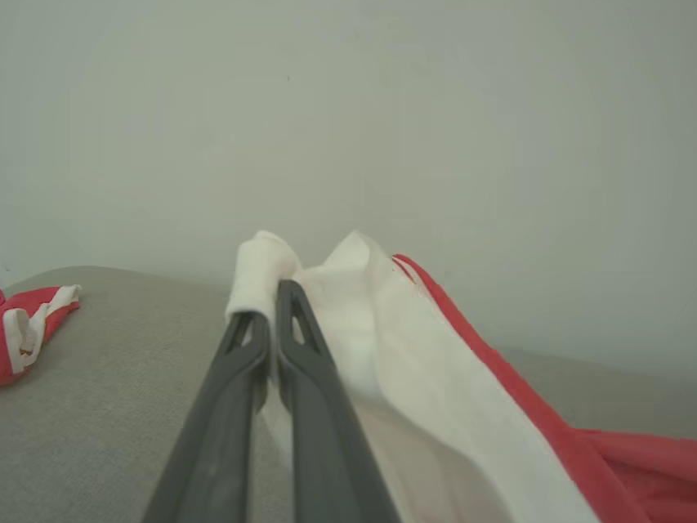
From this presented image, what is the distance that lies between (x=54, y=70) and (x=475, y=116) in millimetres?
692

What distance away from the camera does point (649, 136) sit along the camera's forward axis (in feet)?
1.36

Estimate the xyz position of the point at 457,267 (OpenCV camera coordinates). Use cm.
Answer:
(13.6, 0.8, 52.4)

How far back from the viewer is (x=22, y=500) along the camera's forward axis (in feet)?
0.71

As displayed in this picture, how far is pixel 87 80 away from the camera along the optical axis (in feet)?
2.03

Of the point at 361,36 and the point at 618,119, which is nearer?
the point at 618,119

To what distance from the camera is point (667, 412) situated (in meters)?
0.29

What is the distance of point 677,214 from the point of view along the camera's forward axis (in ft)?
1.41

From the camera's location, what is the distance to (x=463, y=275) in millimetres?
525

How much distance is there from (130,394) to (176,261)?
0.43 m

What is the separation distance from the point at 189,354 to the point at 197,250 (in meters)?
0.35

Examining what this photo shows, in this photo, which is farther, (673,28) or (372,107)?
(372,107)

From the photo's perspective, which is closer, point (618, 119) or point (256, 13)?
point (618, 119)

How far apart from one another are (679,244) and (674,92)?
0.15 meters

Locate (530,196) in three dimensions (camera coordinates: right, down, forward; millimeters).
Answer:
(197, -70, 469)

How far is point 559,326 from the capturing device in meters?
0.51

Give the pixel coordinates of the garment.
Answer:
[418,382]

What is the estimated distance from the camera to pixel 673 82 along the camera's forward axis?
1.297ft
